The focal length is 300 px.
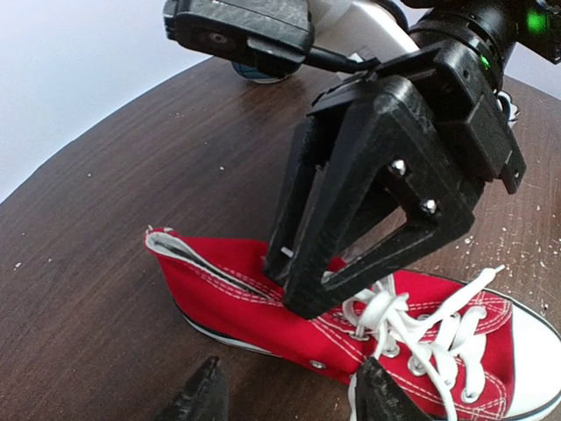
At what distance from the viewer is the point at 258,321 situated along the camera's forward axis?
12.4 cm

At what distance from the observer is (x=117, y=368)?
6.32 inches

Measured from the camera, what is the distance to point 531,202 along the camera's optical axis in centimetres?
22.2

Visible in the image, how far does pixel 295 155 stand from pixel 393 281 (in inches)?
3.48

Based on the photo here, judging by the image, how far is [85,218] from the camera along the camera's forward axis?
0.835ft

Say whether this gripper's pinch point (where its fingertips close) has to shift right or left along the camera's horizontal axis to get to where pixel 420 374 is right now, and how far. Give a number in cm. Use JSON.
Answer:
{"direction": "right", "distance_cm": 5.6}

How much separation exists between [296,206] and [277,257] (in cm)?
2.3

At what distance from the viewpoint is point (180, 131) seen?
33.6cm

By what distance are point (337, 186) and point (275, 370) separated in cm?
12.2

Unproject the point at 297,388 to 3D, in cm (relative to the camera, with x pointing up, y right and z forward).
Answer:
(-9.8, 0.5, 15.2)

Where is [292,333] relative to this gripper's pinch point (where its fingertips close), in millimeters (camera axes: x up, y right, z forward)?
(4, 1, 27)

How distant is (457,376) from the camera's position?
0.339 feet

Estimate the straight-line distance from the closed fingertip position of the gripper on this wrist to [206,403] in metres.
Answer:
0.04

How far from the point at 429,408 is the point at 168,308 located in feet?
0.56

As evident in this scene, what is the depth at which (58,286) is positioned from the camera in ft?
0.67

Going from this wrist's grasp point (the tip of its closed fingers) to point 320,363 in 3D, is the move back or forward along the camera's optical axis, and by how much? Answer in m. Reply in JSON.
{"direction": "forward", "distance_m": 0.025}

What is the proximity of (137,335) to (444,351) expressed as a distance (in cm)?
18.9

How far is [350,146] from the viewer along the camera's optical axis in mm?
91

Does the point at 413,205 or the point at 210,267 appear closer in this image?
the point at 413,205

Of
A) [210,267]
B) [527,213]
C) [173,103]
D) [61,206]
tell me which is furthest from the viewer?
[173,103]

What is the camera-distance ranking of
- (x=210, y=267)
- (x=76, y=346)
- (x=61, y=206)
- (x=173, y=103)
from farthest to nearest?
1. (x=173, y=103)
2. (x=61, y=206)
3. (x=76, y=346)
4. (x=210, y=267)

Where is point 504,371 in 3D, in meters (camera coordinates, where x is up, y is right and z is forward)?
(-0.074, 0.106, 0.104)

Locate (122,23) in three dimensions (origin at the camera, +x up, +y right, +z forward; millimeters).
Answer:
(328, -277, 365)

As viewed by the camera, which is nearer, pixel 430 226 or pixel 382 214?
pixel 430 226

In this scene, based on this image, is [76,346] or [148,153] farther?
[148,153]

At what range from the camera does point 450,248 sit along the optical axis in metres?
0.20

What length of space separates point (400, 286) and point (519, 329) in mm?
75
